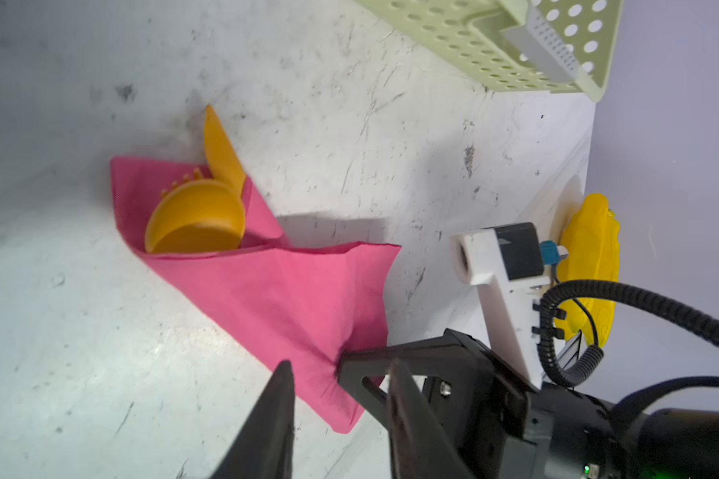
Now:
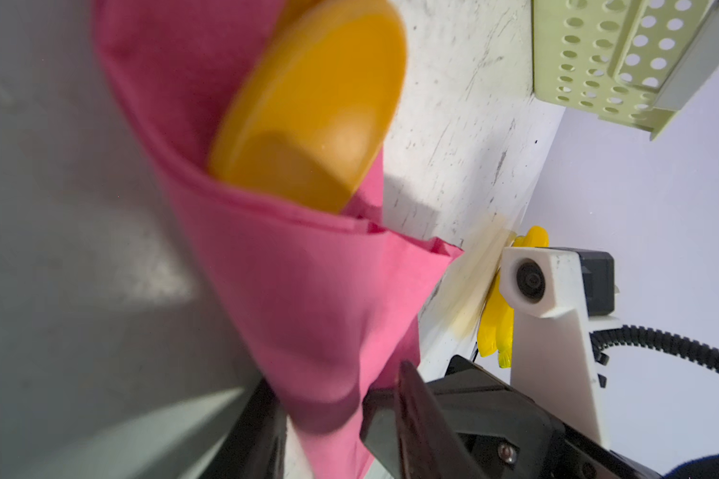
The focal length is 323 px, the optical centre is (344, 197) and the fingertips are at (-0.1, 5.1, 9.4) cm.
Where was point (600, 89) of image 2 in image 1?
[524, 75]
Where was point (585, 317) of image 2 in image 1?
[505, 280]
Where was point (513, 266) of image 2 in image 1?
[456, 247]
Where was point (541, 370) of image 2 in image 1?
[492, 325]
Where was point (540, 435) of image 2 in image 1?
[468, 373]
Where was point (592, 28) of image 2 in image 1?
[468, 47]
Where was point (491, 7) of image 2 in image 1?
[358, 78]
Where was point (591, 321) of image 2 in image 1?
[513, 282]
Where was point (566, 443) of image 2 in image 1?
[496, 377]
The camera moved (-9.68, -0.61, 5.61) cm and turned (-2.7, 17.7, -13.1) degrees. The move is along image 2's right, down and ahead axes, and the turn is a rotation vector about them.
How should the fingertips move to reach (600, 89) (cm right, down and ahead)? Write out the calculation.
In image 1: (524, 75)
Lens distortion: small
With the camera's turn undone = (524, 75) rotated by (2.7, -17.7, 13.1) degrees = (433, 102)
Shift in x = 433 - 600 = -167 px
Pixels from centre = 433 - 344 = 89 px
Depth = (focal length * move right - pixels from centre * move ahead) / shift = (323 * (-9.68) - 89 * 5.61) / (-167) = (-3126.64 - 499.29) / (-167) = -3625.93 / (-167) = 21.7 cm
Right of the camera ≈ 17.4 cm
Down from the camera ≈ -6.8 cm
Offset = (right, down, depth) - fingertips = (17.4, -6.8, 21.7) - (-0.1, 5.1, 9.4) = (17.5, -11.9, 12.3) cm
Between the fingers? no
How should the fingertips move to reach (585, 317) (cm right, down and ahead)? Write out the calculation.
In image 1: (505, 280)
Lens distortion: small
With the camera's turn undone = (505, 280) rotated by (2.7, -17.7, 13.1) degrees = (375, 278)
Shift in x = 375 - 585 = -210 px
Pixels from centre = 375 - 344 = 31 px
Depth = (focal length * move right - pixels from centre * move ahead) / shift = (323 * (-9.68) - 31 * 5.61) / (-210) = (-3126.64 - 173.91) / (-210) = -3300.55 / (-210) = 15.7 cm
Right of the camera ≈ 11.8 cm
Down from the camera ≈ 5.5 cm
Offset = (right, down, depth) - fingertips = (11.8, 5.5, 15.7) - (-0.1, 5.1, 9.4) = (11.9, 0.4, 6.3) cm
Between the fingers? no
